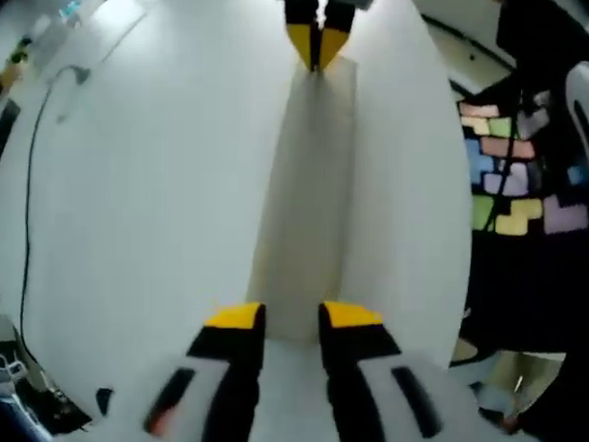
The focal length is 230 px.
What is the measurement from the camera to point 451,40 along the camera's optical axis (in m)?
1.165

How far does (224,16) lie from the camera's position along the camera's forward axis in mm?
223

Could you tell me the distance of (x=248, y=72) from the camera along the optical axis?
7.67 inches

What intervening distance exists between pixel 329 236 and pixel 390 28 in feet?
1.049

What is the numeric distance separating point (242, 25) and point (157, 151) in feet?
0.695

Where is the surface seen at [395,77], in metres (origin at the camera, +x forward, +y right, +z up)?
(0.195, 0.112, 0.156)

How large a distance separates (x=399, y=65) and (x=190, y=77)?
0.798 feet

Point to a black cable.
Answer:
(28,175)

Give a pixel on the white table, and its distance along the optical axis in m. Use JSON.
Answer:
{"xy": [159, 186], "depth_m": 0.172}

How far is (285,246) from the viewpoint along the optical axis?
0.133 meters

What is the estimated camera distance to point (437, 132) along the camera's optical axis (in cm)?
18.2

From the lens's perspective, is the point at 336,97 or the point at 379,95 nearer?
the point at 336,97

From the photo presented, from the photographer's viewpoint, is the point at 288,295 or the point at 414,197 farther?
the point at 414,197

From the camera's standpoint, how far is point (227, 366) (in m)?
0.064

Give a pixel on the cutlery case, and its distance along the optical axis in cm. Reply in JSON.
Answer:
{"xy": [304, 197], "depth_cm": 14.0}

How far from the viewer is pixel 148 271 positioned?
6.23 inches

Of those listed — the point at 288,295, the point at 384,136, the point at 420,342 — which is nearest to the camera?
the point at 288,295

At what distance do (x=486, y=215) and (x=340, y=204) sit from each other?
187 mm

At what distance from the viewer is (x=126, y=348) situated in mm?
143

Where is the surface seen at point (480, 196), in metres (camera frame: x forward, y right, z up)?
(0.189, 0.208, 0.023)
